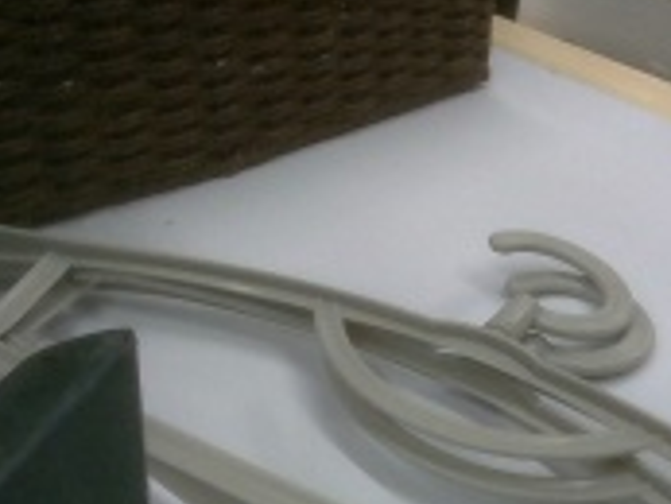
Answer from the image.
- camera-to-point at (661, 451) distance (inches): 9
- the point at (572, 1) depth from viewpoint (inches): 100
- the point at (347, 149) camera depth (inches): 17
- estimated depth of the point at (168, 98) (inches): 15
- camera-to-point at (358, 126) distance (inches): 18
- the point at (455, 21) distance from lens (inches): 19
- measured depth of the point at (506, 122) (inches): 19
- the point at (168, 98) → the point at (572, 1) length (inches): 94
